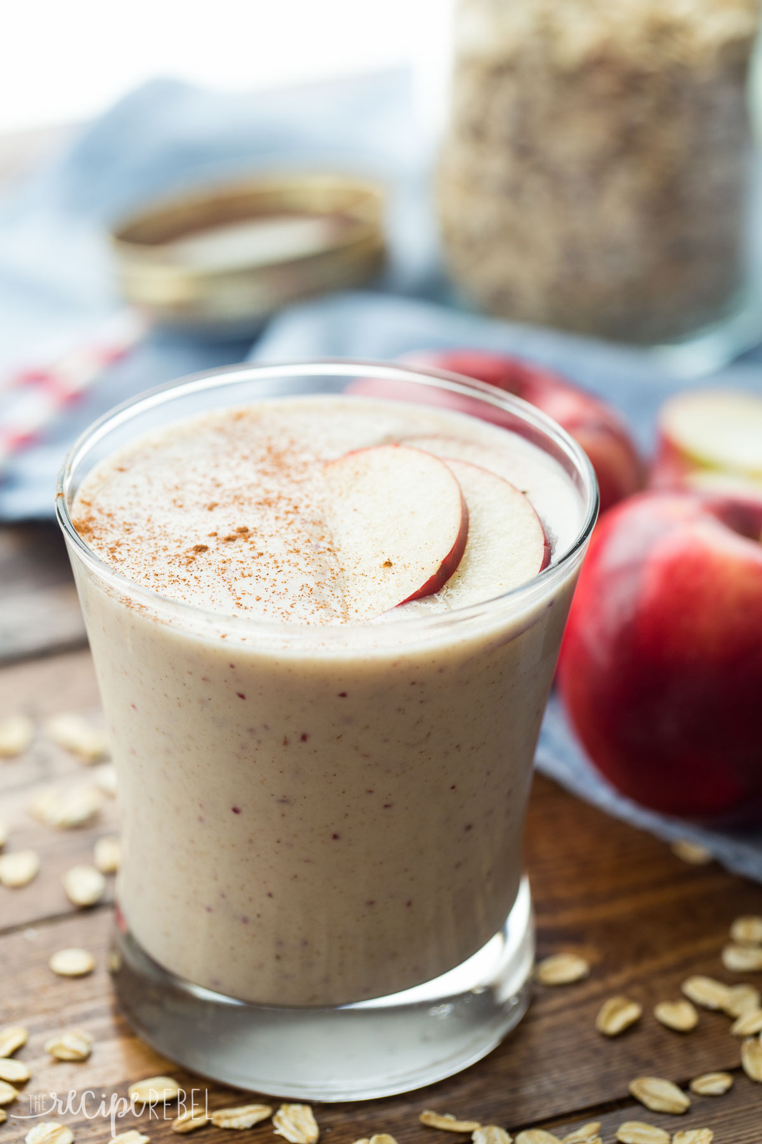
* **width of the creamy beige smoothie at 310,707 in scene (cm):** 7
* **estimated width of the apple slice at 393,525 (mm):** 25
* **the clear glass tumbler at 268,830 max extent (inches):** 5
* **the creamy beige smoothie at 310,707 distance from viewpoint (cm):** 27
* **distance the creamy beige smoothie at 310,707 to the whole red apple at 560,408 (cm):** 17
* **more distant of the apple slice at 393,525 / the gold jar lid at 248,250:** gold jar lid
